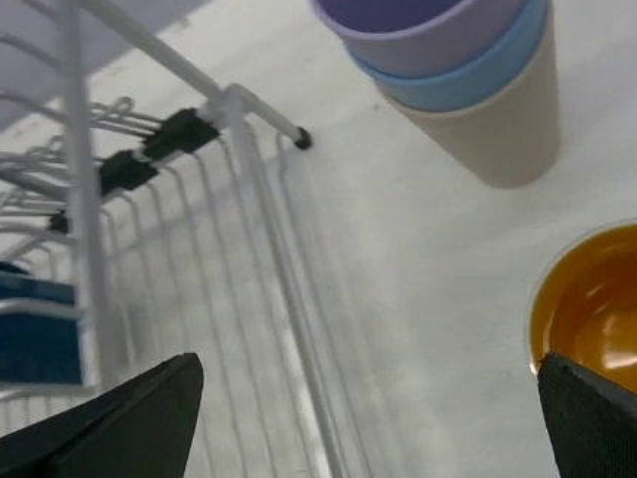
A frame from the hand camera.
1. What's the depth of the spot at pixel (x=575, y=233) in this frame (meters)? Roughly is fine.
0.33 m
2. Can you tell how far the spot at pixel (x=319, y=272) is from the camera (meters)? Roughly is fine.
0.41 m
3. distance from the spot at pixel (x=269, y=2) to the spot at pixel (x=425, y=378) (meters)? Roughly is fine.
0.35 m
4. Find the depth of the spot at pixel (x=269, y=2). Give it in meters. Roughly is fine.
0.52 m
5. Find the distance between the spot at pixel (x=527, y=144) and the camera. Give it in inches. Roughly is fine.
12 in
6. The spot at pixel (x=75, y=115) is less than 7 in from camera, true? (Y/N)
N
